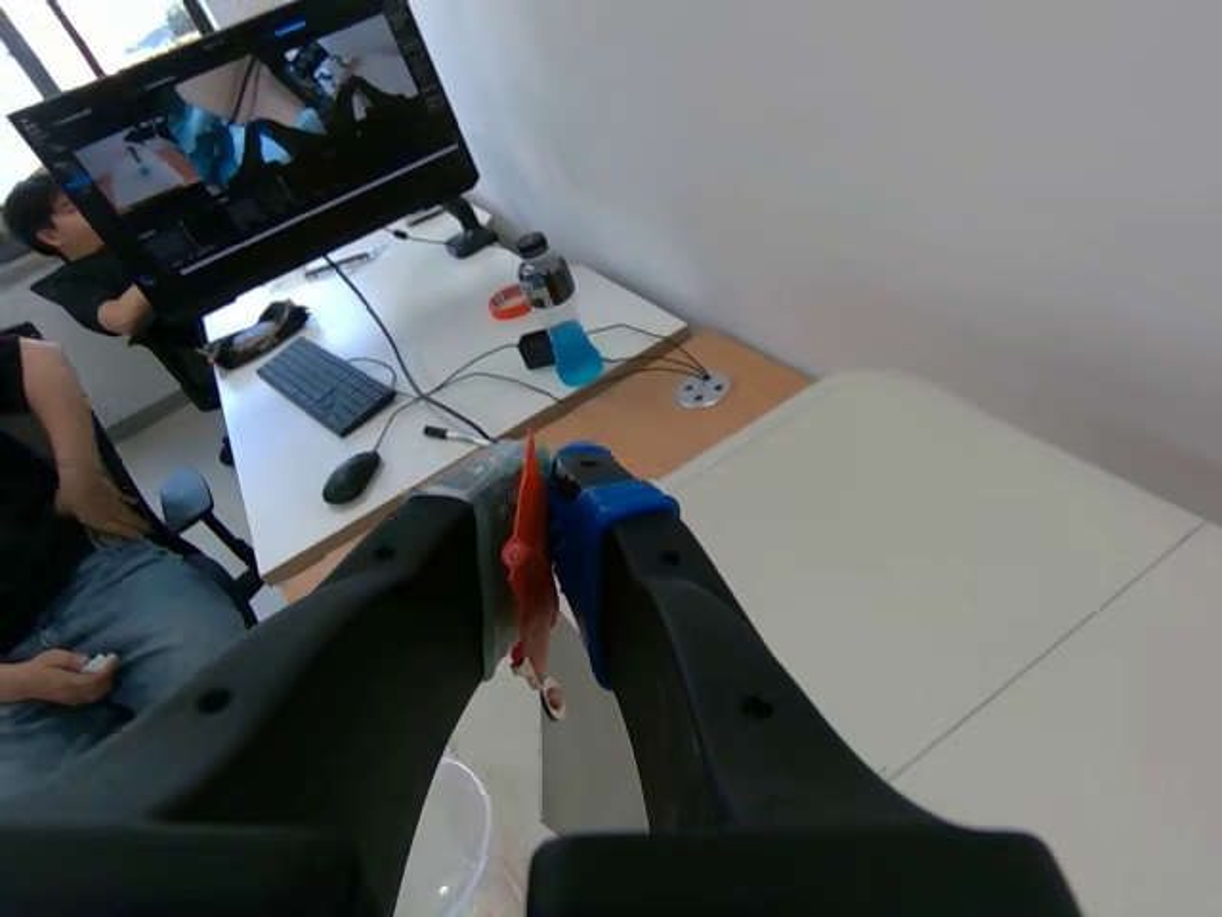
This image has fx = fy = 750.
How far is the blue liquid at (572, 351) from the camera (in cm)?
108.5
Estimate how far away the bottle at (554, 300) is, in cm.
108.2
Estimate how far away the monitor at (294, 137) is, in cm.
119.7
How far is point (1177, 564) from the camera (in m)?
0.41
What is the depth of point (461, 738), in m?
0.46
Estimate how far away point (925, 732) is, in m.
0.38
